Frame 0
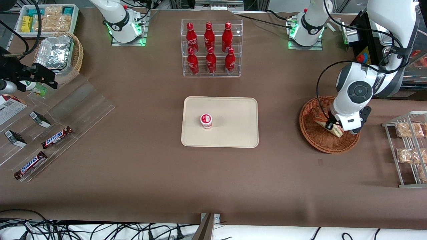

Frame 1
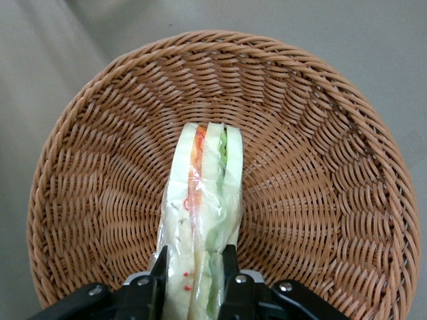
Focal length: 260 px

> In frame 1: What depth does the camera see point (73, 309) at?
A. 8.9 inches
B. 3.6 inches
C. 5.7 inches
B
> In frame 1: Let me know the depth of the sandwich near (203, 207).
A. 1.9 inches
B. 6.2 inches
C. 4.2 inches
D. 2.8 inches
B
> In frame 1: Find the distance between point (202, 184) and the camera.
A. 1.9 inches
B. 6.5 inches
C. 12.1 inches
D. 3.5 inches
B
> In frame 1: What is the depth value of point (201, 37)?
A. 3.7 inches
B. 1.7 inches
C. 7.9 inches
C
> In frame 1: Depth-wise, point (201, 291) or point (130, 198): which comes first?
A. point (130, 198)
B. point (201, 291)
B
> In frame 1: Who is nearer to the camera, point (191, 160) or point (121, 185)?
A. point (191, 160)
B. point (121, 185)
A
